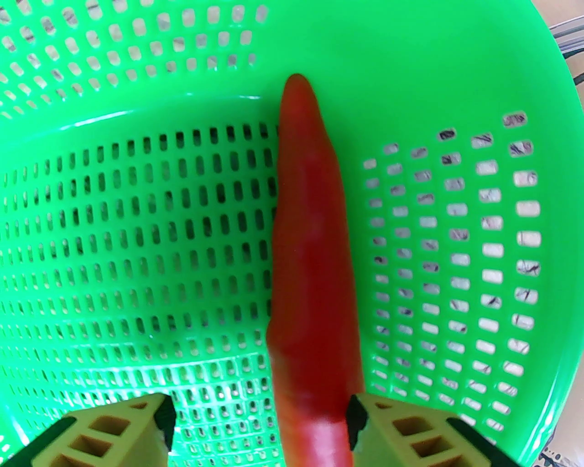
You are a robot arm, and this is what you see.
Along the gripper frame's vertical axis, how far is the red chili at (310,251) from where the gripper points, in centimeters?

Move 3.6 centimeters up.

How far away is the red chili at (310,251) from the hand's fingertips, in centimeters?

About 4.7 centimeters straight-line.

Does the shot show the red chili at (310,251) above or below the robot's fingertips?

The red chili at (310,251) appears above the robot's fingertips in the shot.

